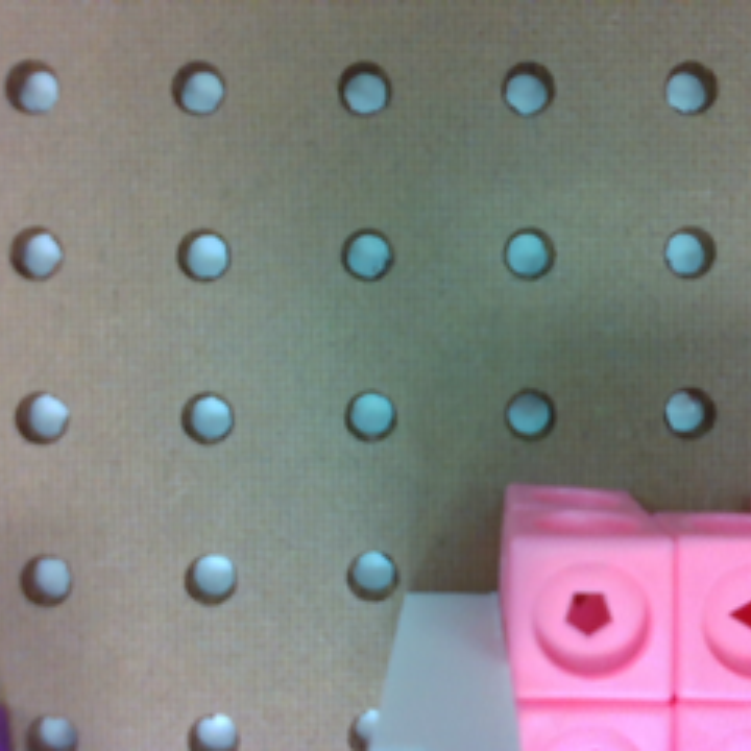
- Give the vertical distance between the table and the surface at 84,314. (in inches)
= 0.0
